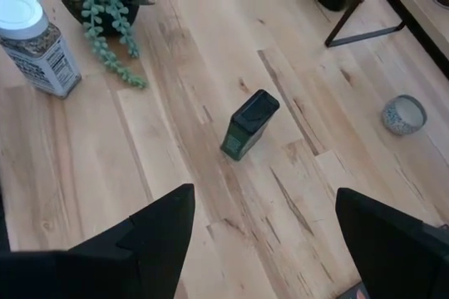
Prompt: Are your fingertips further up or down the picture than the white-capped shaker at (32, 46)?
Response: down

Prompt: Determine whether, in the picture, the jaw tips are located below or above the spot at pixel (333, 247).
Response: above

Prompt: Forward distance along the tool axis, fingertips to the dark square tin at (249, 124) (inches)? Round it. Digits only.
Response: 7

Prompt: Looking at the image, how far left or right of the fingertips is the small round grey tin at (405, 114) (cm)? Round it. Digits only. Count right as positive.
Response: 24

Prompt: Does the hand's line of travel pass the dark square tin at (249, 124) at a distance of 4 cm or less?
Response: yes

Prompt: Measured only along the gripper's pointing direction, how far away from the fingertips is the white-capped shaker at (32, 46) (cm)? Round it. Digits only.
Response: 18

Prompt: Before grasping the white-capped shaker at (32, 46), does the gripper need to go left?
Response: yes

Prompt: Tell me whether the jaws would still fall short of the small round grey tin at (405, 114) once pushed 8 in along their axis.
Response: yes

